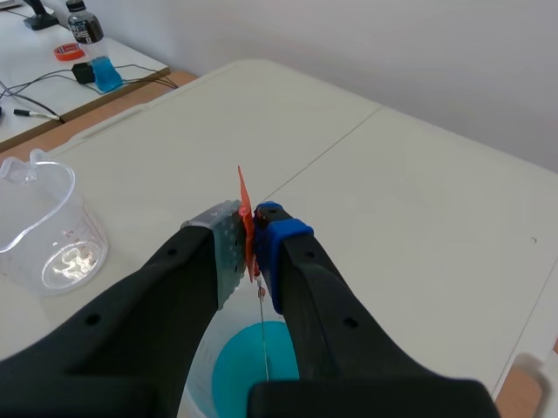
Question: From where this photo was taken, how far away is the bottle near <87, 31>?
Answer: 0.826 m.

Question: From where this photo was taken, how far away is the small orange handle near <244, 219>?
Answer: 0.121 m.

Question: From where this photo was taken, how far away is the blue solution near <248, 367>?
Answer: 0.238 m.

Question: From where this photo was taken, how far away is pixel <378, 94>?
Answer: 0.636 m.

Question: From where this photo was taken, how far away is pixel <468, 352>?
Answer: 0.262 m.

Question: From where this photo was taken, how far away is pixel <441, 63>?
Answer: 0.527 m.

